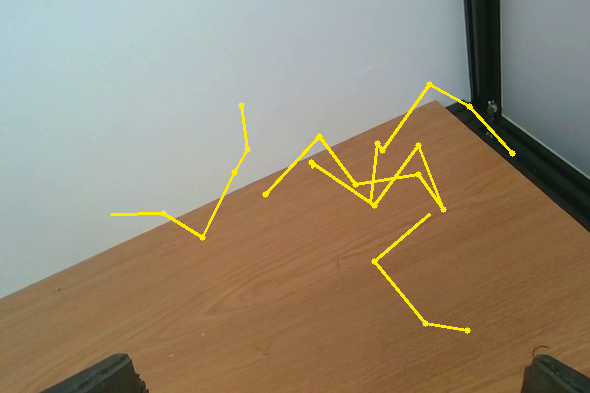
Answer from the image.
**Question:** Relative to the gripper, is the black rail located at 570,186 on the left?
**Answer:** no

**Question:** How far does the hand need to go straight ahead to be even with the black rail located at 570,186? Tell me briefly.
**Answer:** Looks like 299 millimeters.

